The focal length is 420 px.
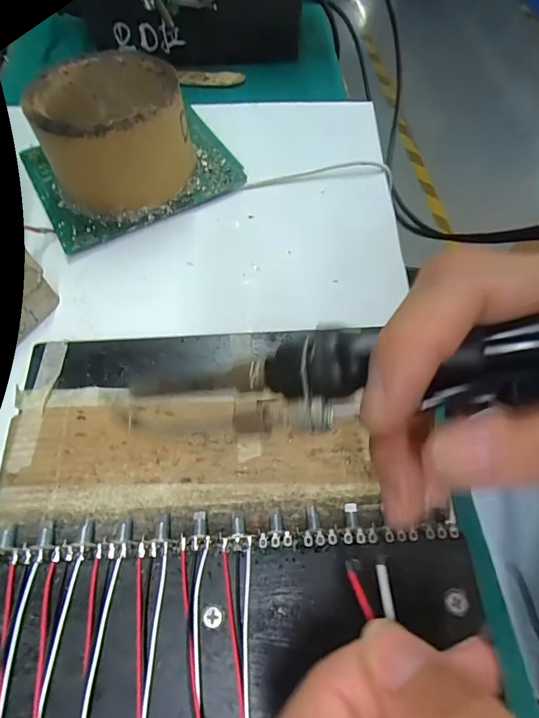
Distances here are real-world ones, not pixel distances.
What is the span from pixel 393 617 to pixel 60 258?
271 millimetres

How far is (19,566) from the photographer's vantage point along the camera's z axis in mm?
170

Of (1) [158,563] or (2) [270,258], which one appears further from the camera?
(2) [270,258]

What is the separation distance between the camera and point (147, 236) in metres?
0.284

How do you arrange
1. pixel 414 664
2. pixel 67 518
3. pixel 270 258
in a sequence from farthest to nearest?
pixel 270 258 → pixel 67 518 → pixel 414 664

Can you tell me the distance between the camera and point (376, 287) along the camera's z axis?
26.6 centimetres

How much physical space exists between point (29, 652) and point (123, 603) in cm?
3.7

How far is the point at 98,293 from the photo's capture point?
0.267 m

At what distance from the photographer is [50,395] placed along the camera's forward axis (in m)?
0.222

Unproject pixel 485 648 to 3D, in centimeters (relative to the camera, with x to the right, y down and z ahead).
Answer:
(6.0, 8.1, 11.8)

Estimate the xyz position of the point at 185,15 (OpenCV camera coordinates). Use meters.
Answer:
(-0.068, -0.278, 0.341)

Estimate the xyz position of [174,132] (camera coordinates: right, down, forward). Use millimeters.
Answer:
(-60, -144, 268)

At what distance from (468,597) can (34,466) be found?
199 mm

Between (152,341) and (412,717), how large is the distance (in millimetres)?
197

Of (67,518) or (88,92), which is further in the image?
(88,92)

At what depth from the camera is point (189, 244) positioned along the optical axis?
0.284 meters

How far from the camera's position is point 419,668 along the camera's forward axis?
0.325ft

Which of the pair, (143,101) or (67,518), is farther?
(143,101)

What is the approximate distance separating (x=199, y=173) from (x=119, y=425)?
0.645ft

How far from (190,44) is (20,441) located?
13.84 inches

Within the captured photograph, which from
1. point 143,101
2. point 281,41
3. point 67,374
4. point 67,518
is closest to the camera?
point 67,518

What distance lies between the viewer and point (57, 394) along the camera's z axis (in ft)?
0.727

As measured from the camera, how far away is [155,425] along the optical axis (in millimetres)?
214
